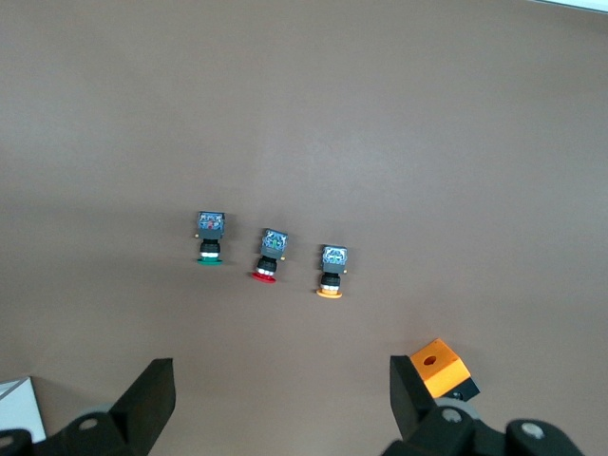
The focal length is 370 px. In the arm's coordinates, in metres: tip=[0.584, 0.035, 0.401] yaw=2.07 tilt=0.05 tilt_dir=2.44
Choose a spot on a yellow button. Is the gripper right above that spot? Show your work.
Yellow button: pixel (332, 272)
Spot straight below the gripper: (284, 244)
Gap right in the picture: about 0.071 m
Gap up in the picture: about -0.043 m
Picture right, in the arm's axes = (cos(yaw), sin(yaw)) = (cos(2.07), sin(2.07)) = (-0.479, 0.878)
Picture up, in the arm's axes = (-sin(yaw), cos(yaw)) = (-0.878, -0.479)
Move = gap right * picture right + gap up * picture up = 0.071 * (-0.479, 0.878) + (-0.043) * (-0.878, -0.479) = (0.004, 0.083) m
New position = tip + move = (0.584, 0.035) + (0.004, 0.083) = (0.588, 0.118) m
Length of the move = sqrt(0.004^2 + 0.083^2) = 0.083 m
Lined up (within 0.02 m)? 0.083 >= 0.02, so no
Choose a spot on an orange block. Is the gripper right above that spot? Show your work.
Orange block: pixel (439, 369)
Spot straight below the gripper: (284, 244)
Gap right in the picture: about 0.223 m
Gap up in the picture: about -0.183 m
Picture right, in the arm's axes = (cos(yaw), sin(yaw)) = (cos(2.07), sin(2.07)) = (-0.479, 0.878)
Picture up, in the arm's axes = (-sin(yaw), cos(yaw)) = (-0.878, -0.479)
Move = gap right * picture right + gap up * picture up = 0.223 * (-0.479, 0.878) + (-0.183) * (-0.878, -0.479) = (0.054, 0.283) m
New position = tip + move = (0.584, 0.035) + (0.054, 0.283) = (0.638, 0.318) m
Length of the move = sqrt(0.054^2 + 0.283^2) = 0.288 m
Lined up (within 0.02 m)? 0.288 >= 0.02, so no
